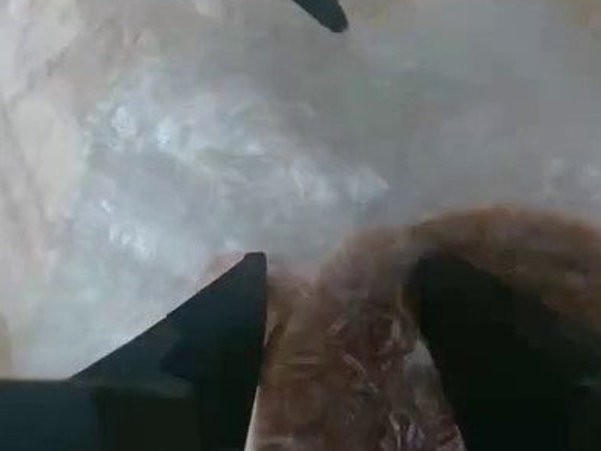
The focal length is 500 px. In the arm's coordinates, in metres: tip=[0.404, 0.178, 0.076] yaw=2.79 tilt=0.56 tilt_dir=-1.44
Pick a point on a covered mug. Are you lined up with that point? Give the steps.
Covered mug: at (541, 275)
Going straight down, the gripper lands at: (384, 261)
Error right in the image ≈ 0.052 m
Error up in the image ≈ -0.004 m
Image right, in the arm's axes = (cos(yaw), sin(yaw)) = (cos(2.79), sin(2.79)) = (-0.939, 0.344)
Image up, in the arm's axes = (-sin(yaw), cos(yaw)) = (-0.344, -0.939)
Move = error right × image right + error up × image up = 0.052 × (-0.939, 0.344) + (-0.004) × (-0.344, -0.939) = (-0.047, 0.022) m
Target = tip + move = (0.404, 0.178) + (-0.047, 0.022) = (0.357, 0.200) m
Distance to move = √((-0.047)² + 0.022²) = 0.052 m
Lined up (within 0.02 m)? 0.052 ≥ 0.02, so no
